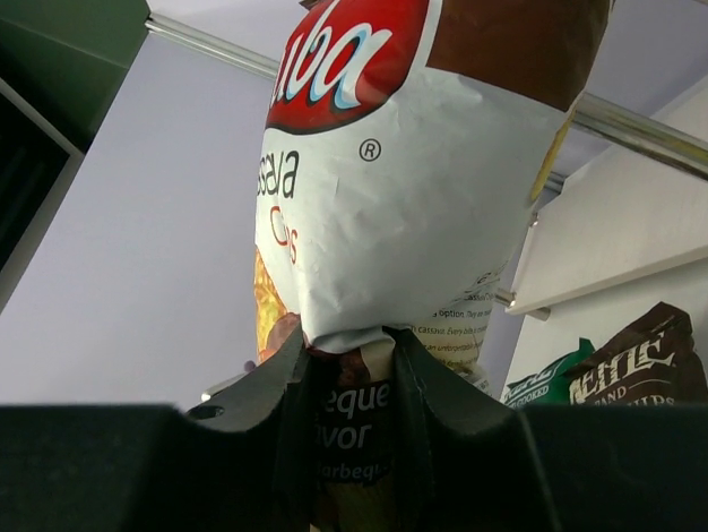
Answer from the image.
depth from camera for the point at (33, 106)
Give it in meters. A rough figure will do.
1.97 meters

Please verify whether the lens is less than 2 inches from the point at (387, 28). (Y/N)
N

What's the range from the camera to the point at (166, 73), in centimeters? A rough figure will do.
93 centimeters

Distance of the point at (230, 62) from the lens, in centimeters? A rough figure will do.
93 centimeters

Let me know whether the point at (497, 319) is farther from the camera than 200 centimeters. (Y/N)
N

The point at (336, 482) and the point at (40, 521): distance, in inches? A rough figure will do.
4 inches

